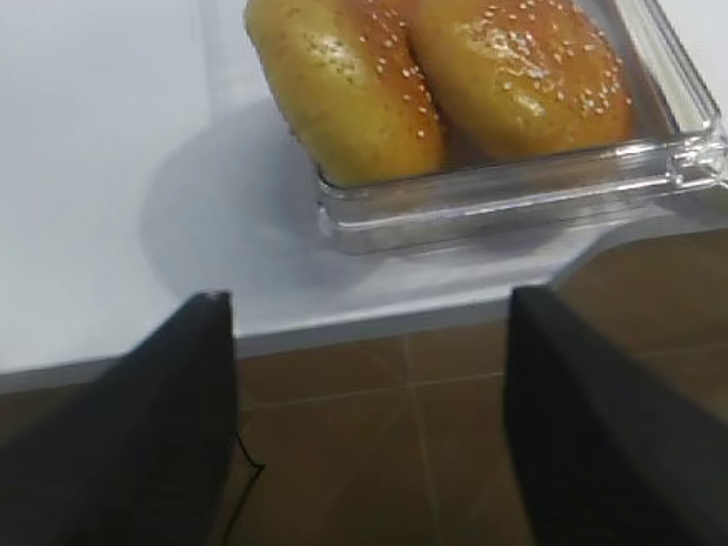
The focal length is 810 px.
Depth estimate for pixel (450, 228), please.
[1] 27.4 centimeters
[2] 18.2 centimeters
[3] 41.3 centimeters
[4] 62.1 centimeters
1
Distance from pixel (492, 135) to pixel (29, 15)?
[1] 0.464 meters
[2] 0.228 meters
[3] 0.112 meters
2
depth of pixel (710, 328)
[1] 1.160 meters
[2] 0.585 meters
1
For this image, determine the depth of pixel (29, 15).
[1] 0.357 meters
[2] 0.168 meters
1
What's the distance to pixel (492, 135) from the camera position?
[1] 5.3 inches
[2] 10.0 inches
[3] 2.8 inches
2
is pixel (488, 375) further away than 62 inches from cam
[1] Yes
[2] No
2
